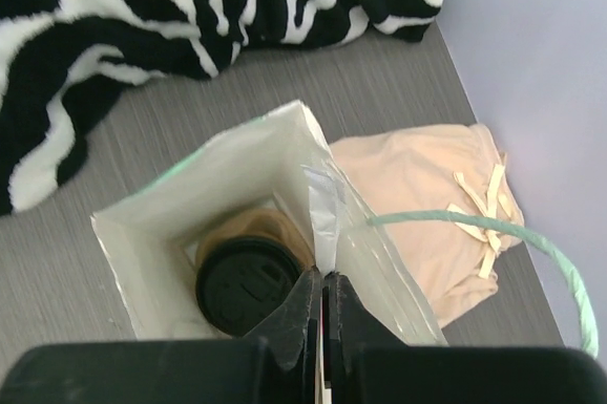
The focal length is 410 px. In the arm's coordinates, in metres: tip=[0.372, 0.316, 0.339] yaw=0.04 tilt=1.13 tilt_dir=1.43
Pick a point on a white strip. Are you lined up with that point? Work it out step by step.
White strip: pixel (33, 182)
Spot straight below the gripper: (326, 283)
Error right in the picture: about -0.188 m
Error up in the picture: about 0.116 m
Picture right, in the arm's axes = (cos(yaw), sin(yaw)) = (cos(0.04), sin(0.04)) = (0.999, 0.040)
Picture up, in the arm's axes = (-sin(yaw), cos(yaw)) = (-0.040, 0.999)
Move = error right * picture right + error up * picture up = -0.188 * (0.999, 0.040) + 0.116 * (-0.040, 0.999) = (-0.192, 0.108) m
Goal = tip + move = (0.372, 0.316) + (-0.192, 0.108) = (0.180, 0.424) m
Length of the move = sqrt((-0.192)^2 + 0.108^2) = 0.220 m
Lined up (within 0.02 m)? 0.220 >= 0.02, so no
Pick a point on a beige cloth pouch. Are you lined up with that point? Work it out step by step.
Beige cloth pouch: pixel (434, 166)
Spot straight below the gripper: (326, 283)
Error right in the picture: about 0.247 m
Error up in the picture: about 0.188 m
Picture right, in the arm's axes = (cos(yaw), sin(yaw)) = (cos(0.04), sin(0.04)) = (0.999, 0.040)
Picture up, in the arm's axes = (-sin(yaw), cos(yaw)) = (-0.040, 0.999)
Move = error right * picture right + error up * picture up = 0.247 * (0.999, 0.040) + 0.188 * (-0.040, 0.999) = (0.239, 0.198) m
Goal = tip + move = (0.372, 0.316) + (0.239, 0.198) = (0.611, 0.514) m
Length of the move = sqrt(0.239^2 + 0.198^2) = 0.310 m
Lined up (within 0.02 m)? 0.310 >= 0.02, so no
